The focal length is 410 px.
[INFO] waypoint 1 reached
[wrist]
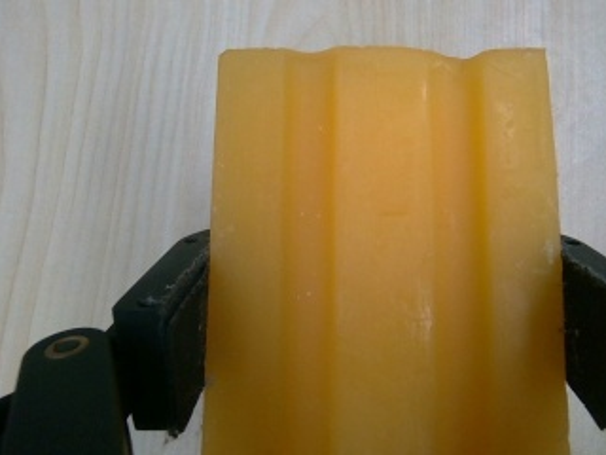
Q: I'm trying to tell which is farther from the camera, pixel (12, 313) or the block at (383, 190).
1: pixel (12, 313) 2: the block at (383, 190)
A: 1: pixel (12, 313)
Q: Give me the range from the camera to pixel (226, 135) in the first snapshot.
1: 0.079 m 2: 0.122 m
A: 1: 0.079 m
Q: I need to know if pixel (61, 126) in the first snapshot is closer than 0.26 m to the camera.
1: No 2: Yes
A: 2: Yes
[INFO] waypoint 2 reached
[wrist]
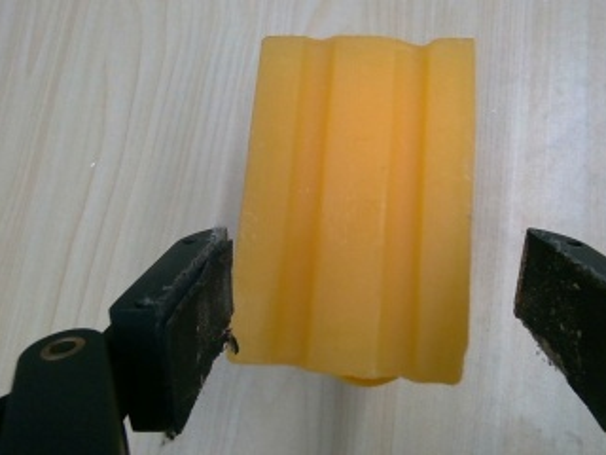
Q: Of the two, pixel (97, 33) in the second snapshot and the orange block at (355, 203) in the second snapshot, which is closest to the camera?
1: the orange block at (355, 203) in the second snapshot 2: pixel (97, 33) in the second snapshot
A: 1: the orange block at (355, 203) in the second snapshot
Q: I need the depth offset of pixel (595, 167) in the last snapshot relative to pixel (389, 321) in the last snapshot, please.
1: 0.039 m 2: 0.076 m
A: 2: 0.076 m
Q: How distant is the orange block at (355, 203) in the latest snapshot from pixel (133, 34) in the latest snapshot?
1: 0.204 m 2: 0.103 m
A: 1: 0.204 m
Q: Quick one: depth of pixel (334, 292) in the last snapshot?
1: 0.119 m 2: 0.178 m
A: 1: 0.119 m
